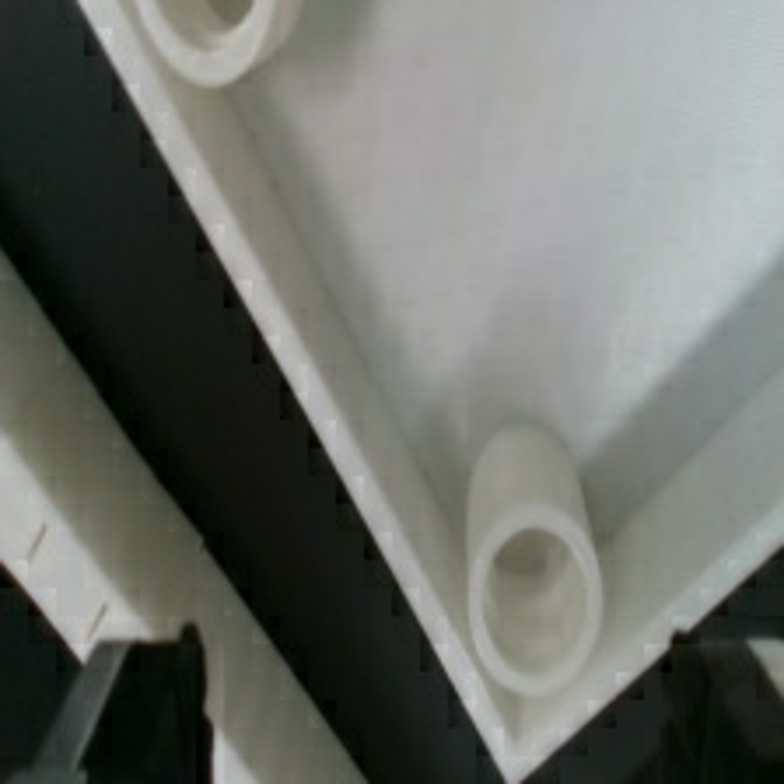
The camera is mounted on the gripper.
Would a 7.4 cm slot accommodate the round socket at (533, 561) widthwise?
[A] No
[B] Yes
[B]

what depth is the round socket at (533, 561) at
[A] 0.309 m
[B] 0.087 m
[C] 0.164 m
[C]

